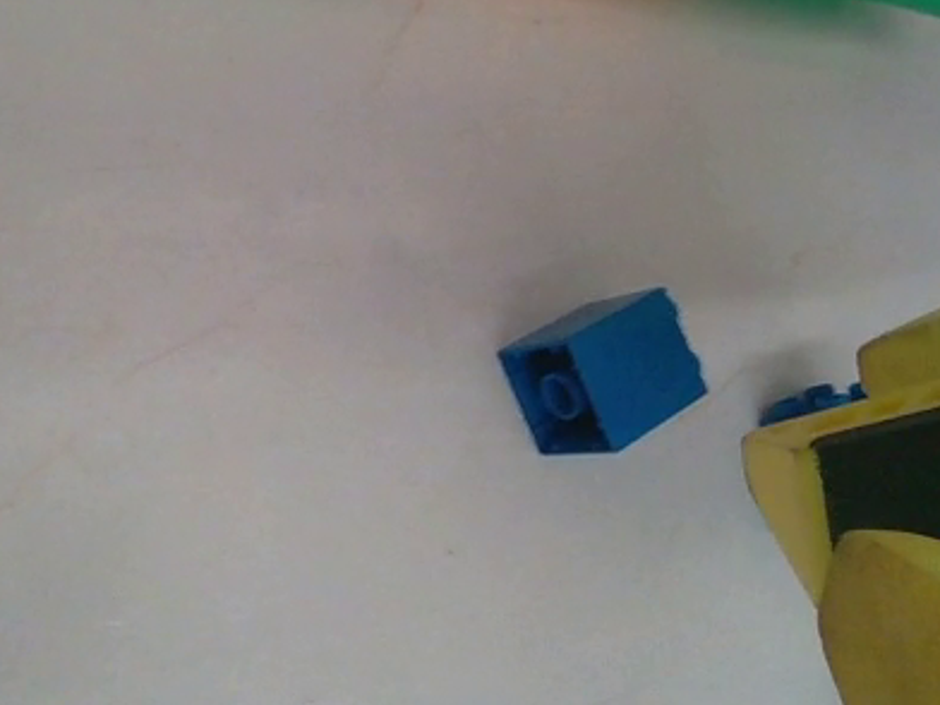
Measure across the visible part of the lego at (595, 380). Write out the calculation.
Actual size ≈ 4.7 cm
Endpoints: (524, 411), (685, 342)
Size in pixels = sqrt((685 - 524)^2 + (411 - 342)^2) = 175 px
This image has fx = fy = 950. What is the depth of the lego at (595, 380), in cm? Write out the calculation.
Distance = focal length * actual size / size in pixels = 950 * 4.7 / 175 = 25.5 cm
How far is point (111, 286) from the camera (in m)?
0.222
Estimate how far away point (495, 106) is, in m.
0.284
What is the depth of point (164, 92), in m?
0.238
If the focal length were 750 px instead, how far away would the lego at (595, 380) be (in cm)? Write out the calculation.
Distance = focal length * actual size / size in pixels = 750 * 4.7 / 175 = 20.1 cm
